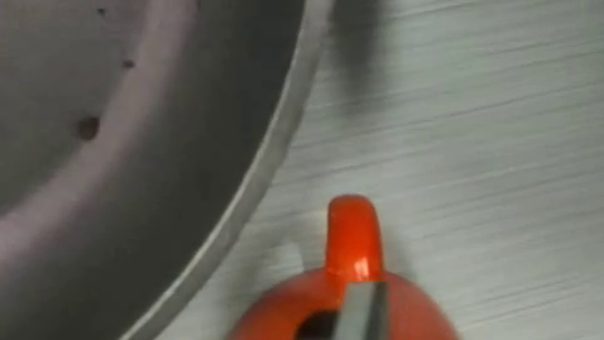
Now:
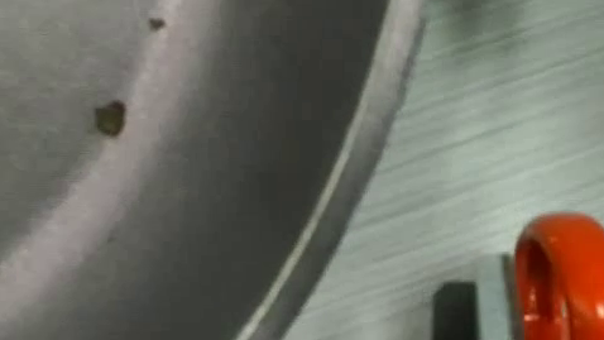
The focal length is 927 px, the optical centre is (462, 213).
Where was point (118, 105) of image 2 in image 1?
[94, 119]
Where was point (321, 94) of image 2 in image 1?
[234, 140]
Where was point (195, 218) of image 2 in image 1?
[141, 207]
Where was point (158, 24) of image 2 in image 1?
[129, 65]
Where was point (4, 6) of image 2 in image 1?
[20, 41]
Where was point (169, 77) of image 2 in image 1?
[134, 103]
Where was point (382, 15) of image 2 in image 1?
[275, 100]
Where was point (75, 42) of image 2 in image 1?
[68, 70]
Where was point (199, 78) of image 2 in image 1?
[154, 107]
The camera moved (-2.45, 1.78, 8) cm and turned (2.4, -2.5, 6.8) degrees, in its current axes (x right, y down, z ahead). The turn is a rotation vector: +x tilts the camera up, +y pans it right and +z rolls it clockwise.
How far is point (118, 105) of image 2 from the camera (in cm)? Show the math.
Match in image 1: (94, 119)
Lens distortion: small
Without the rotation = (94, 119) rotated by (-2.4, 2.5, -6.8) degrees = (135, 200)
Parallax in y = 200 - 105 = 95 px
Pixels from centre = 200 - 213 = -13 px
Depth = (focal length × move down - pixels from centre × move ahead) / parallax = (927 × 1.78 - (-13) × 8) / 95 = (1650.06 - (-104)) / 95 = 1754.06 / 95 = 18.5 cm
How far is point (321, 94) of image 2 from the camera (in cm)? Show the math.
Match in image 1: (234, 140)
Lens distortion: small
Without the rotation = (234, 140) rotated by (-2.4, 2.5, -6.8) degrees = (272, 204)
Parallax in y = 204 - 94 = 110 px
Pixels from centre = 204 - 213 = -9 px
Depth = (focal length × move down - pixels from centre × move ahead) / parallax = (927 × 1.78 - (-9) × 8) / 110 = (1650.06 - (-72)) / 110 = 1722.06 / 110 = 15.7 cm
